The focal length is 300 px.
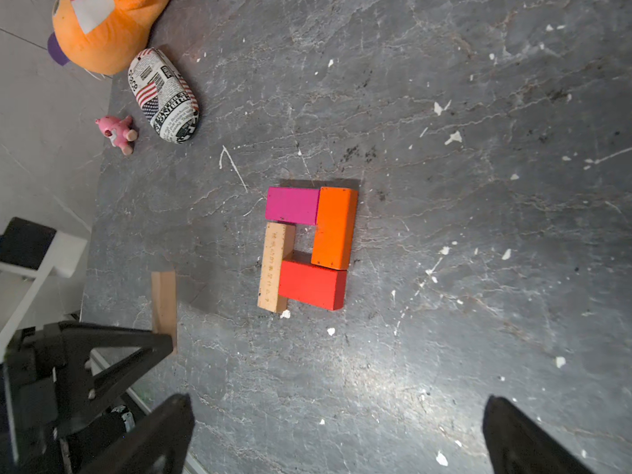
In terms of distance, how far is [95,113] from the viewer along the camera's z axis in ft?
1.993

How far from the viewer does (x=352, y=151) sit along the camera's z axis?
249 millimetres

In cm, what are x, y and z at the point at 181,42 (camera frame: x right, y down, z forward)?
(-17.8, -24.4, 42.3)

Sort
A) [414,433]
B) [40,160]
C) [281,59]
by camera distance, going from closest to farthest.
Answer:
[414,433] < [281,59] < [40,160]

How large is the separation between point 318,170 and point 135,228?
1.116 feet

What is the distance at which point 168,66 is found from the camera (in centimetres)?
40.3

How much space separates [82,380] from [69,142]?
20.17 inches

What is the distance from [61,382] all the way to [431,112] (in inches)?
12.63

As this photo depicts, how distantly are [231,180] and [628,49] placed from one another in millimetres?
328

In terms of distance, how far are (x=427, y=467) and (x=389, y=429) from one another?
32 mm

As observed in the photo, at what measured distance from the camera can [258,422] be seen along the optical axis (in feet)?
0.980

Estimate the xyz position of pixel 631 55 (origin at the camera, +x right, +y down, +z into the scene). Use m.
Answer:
(0.168, -0.090, 0.146)

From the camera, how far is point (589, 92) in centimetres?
15.6

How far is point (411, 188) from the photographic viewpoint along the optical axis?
0.711 feet

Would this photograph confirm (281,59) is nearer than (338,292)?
No

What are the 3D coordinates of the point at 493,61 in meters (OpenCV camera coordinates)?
(0.116, -0.107, 0.187)

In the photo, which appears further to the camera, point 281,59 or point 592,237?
point 281,59

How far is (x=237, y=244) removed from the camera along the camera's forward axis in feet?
1.087

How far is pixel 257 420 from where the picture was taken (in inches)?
11.81

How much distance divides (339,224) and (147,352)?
0.665ft

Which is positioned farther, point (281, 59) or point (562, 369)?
point (281, 59)

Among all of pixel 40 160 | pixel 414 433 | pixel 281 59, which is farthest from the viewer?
pixel 40 160

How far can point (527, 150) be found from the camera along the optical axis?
172mm
